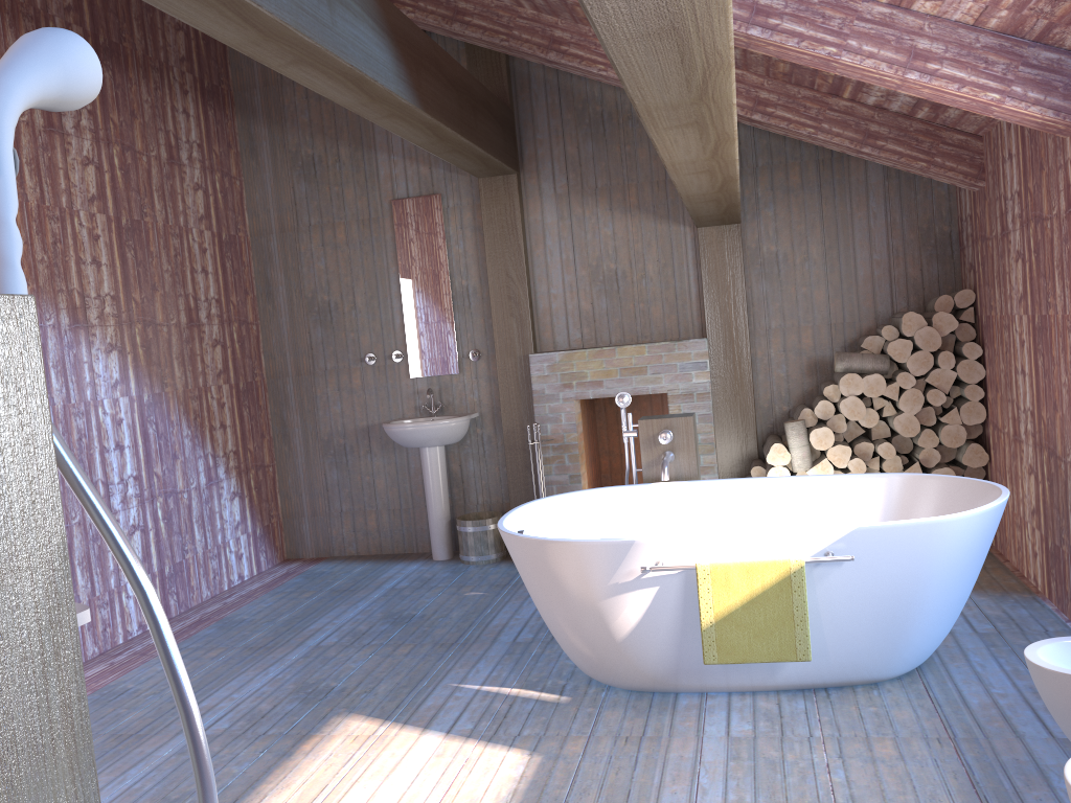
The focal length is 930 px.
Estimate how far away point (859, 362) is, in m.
5.252
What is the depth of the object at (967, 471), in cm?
538.1
